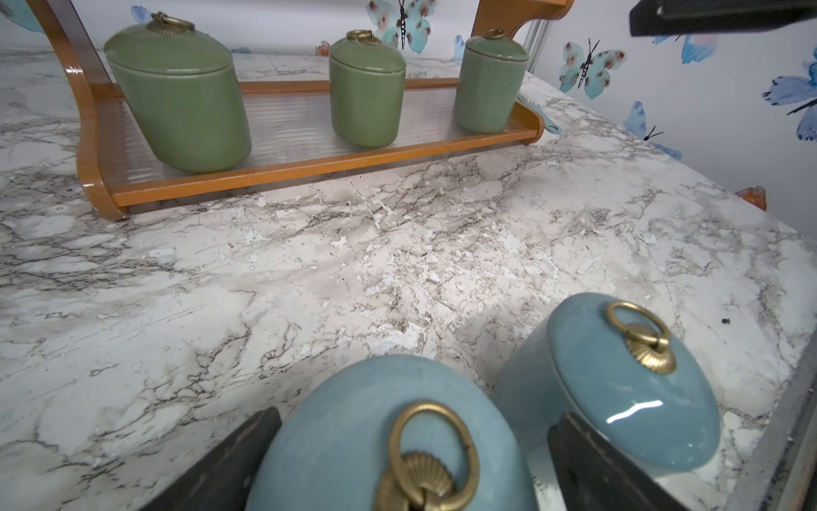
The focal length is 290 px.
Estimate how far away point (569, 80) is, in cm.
69.3
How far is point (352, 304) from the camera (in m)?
0.208
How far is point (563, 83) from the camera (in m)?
0.705
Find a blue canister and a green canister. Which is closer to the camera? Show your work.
Blue canister: pixel (398, 437), depth ≈ 7.3 cm
Green canister: pixel (174, 71), depth ≈ 18.7 cm
Comparison: 7.3 < 18.7
Answer: blue canister
